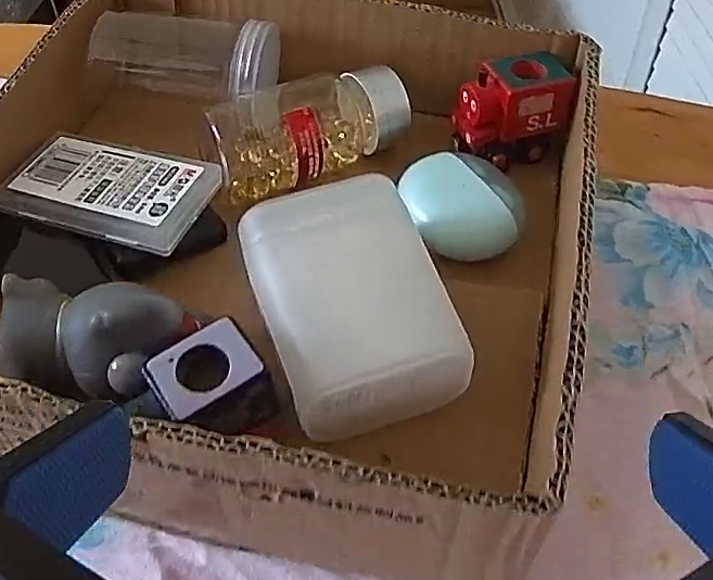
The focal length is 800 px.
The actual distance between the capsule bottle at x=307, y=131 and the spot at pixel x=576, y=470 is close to 17.9cm.
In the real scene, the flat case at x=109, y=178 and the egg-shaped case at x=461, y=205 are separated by 15.1cm, point to point.
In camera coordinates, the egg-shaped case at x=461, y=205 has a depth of 33.4cm.
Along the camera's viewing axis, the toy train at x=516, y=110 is 35.5cm out.
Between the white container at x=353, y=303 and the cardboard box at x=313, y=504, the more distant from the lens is the white container.
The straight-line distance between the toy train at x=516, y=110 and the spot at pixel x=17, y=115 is 22.8cm.
